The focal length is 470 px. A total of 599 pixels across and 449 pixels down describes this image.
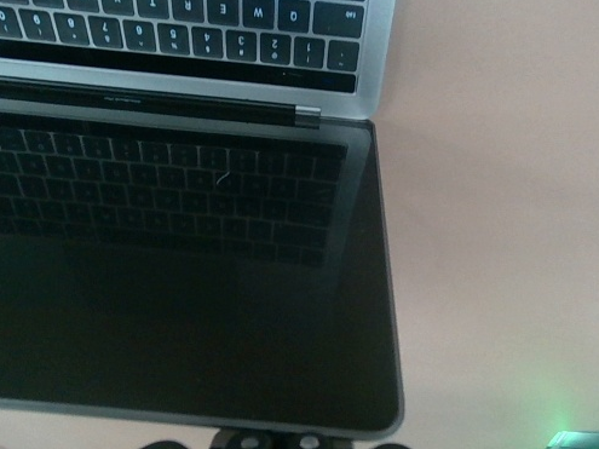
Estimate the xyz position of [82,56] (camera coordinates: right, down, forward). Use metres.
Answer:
(-0.124, -0.096, 0.277)

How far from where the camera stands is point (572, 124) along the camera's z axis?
27.9 cm

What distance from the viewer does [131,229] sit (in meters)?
0.190

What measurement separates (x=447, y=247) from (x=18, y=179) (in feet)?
0.881

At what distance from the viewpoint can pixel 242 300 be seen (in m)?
0.159

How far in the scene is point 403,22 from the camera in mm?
255

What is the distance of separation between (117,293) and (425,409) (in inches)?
15.49

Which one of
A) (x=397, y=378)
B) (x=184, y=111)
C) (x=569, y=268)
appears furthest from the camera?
(x=569, y=268)

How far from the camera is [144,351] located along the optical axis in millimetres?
141

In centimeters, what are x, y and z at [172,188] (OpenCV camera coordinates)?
(-5.7, -1.6, 21.6)

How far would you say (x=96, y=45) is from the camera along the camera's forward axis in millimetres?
272

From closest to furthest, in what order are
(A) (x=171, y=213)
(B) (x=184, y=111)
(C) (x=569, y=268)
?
(A) (x=171, y=213) → (B) (x=184, y=111) → (C) (x=569, y=268)

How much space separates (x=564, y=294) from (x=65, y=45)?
38.7cm

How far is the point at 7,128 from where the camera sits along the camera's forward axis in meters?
0.253

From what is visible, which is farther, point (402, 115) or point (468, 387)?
point (468, 387)

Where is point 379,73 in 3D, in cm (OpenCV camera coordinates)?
(4.5, -8.5, 26.5)

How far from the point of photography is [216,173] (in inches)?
8.97

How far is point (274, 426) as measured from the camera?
12.6 cm

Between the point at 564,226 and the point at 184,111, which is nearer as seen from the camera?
the point at 184,111

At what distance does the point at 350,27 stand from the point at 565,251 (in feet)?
0.741

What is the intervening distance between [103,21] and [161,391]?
0.217 metres

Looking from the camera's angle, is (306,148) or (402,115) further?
(402,115)

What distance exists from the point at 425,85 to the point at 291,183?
112mm
